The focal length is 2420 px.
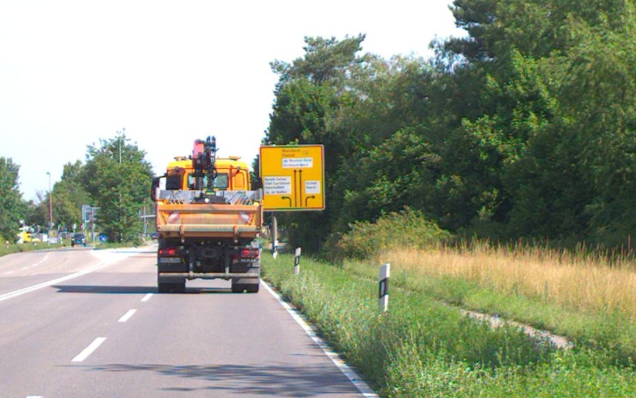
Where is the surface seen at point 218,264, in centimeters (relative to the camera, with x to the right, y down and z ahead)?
(-239, 155, 5761)

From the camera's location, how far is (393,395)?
873 inches

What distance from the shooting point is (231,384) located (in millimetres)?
23912

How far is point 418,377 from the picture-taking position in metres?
21.5

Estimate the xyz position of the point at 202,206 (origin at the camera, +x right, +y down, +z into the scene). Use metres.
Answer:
(-2.71, 0.17, 56.78)

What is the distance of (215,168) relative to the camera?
62367 mm

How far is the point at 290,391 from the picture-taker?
22.7m

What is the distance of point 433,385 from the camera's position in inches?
814

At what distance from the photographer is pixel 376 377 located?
24908mm

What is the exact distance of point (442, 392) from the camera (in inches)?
719

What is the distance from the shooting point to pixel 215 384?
78.4 feet
